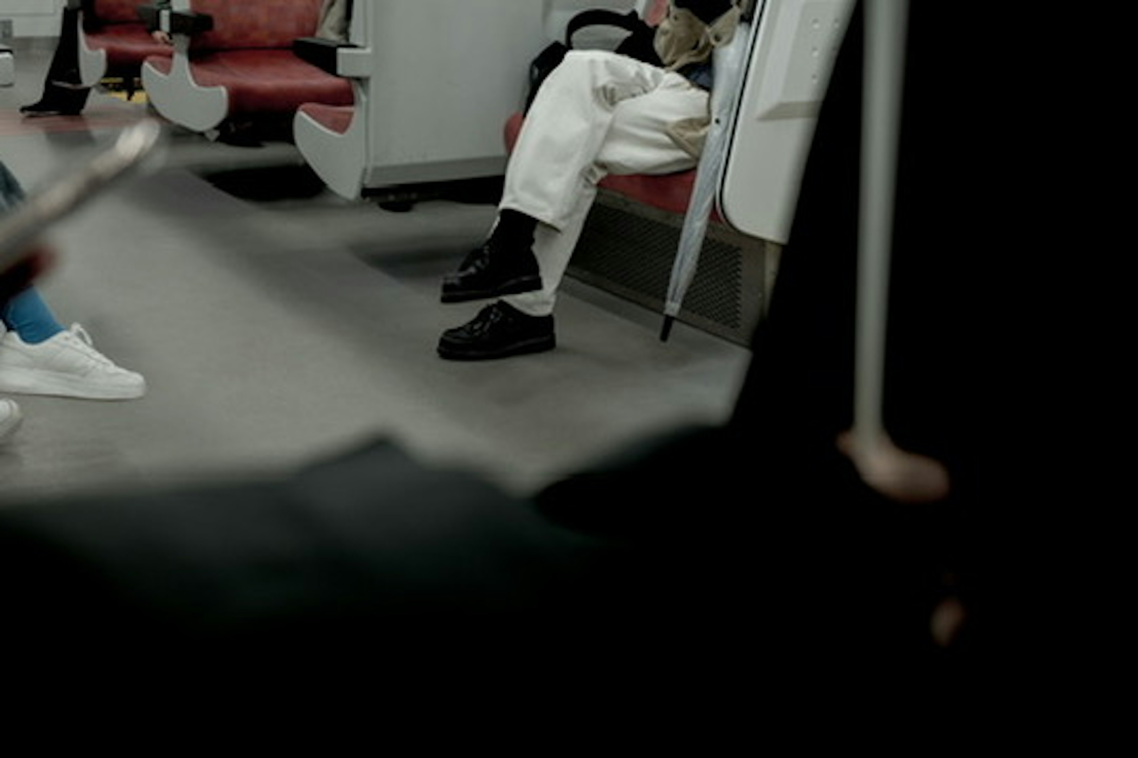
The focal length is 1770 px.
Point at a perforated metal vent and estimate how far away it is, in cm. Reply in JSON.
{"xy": [651, 253], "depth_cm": 451.6}
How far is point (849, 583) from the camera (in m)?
2.14
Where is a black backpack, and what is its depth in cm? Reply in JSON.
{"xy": [595, 18], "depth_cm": 462.1}
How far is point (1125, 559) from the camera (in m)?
2.10
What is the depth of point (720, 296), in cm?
436.1
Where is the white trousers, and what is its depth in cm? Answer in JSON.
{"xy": [591, 148], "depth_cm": 418.2}
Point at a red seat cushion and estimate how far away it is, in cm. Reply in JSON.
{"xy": [635, 184], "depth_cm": 427.2}
